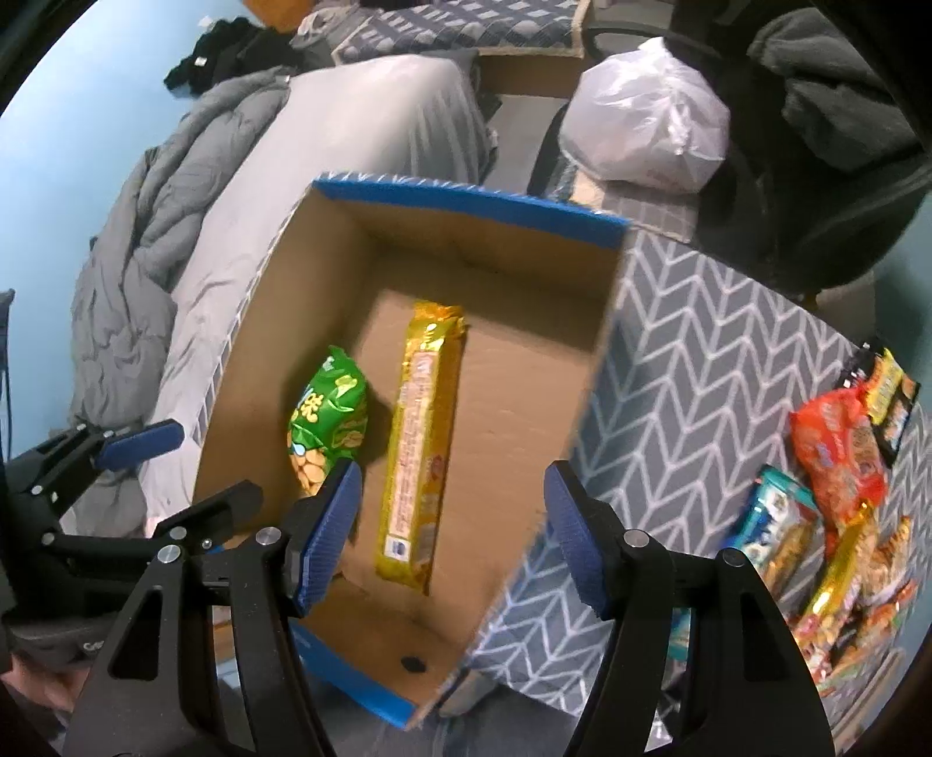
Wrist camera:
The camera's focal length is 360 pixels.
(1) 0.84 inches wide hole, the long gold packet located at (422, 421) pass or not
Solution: No
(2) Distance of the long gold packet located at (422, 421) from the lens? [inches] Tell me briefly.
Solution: 9.7 inches, roughly.
